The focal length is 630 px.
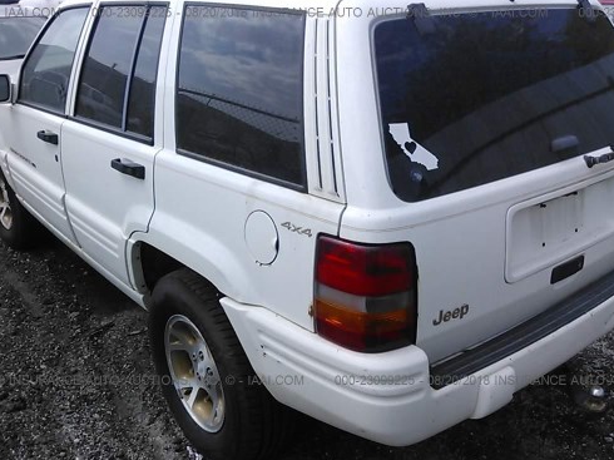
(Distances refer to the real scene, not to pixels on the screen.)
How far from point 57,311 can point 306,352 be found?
2.54m

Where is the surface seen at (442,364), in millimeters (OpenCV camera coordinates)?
(449, 443, 2052)

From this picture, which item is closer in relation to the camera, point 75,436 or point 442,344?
point 442,344

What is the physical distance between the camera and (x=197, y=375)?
267cm

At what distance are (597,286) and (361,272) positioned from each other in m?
1.26

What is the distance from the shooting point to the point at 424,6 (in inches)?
77.8

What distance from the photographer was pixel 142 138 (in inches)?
106

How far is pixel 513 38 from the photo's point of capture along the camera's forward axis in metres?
2.22

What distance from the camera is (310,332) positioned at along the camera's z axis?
1.99 meters

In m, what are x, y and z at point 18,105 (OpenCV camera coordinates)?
(-1.81, -0.78, 3.98)

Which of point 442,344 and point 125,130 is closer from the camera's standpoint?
point 442,344

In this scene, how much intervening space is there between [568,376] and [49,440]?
2512 millimetres

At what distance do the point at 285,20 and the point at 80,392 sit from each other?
2.16m

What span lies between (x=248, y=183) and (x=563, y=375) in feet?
6.72

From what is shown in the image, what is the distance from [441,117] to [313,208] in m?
0.51

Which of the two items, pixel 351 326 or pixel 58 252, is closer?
pixel 351 326

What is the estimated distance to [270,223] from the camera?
2040mm

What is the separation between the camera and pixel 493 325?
2.16 metres

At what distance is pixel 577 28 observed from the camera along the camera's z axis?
2.48 metres

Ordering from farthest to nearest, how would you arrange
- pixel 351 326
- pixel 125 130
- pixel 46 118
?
pixel 46 118
pixel 125 130
pixel 351 326

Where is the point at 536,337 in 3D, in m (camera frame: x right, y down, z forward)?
(0.82, 0.38, 2.21)

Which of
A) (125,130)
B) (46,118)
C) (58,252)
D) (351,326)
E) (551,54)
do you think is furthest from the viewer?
(58,252)

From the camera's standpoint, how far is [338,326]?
75.4 inches
